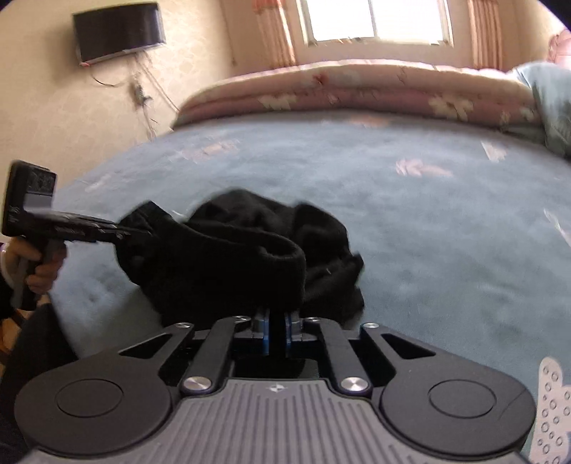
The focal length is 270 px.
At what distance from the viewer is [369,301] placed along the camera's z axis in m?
0.225

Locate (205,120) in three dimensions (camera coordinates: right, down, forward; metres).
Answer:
(-0.381, -0.660, 1.262)

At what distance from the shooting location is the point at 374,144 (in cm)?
55.2

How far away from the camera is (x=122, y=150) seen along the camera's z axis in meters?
1.579

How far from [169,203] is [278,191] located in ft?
0.719

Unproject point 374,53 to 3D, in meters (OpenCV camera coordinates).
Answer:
(0.864, -1.723, 1.807)

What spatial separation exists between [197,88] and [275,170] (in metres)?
2.074

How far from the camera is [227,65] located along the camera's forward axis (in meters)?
2.210

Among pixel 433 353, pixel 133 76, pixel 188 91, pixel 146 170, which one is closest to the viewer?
pixel 433 353

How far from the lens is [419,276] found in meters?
0.233

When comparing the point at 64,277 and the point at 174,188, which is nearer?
the point at 64,277

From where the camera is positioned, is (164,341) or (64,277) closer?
(164,341)

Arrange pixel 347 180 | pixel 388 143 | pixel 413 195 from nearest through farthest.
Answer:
pixel 413 195
pixel 347 180
pixel 388 143

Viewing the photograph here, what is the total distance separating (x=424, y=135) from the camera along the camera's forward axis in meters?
0.573

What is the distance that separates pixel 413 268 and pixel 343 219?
121 mm

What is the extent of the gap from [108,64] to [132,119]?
1.634ft

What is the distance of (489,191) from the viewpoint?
0.321 metres

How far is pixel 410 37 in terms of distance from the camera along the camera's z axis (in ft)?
5.225

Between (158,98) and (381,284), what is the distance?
2167 mm

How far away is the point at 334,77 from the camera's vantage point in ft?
2.778

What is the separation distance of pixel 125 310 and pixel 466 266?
386 millimetres

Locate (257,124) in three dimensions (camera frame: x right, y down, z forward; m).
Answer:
(-0.077, -0.459, 0.938)
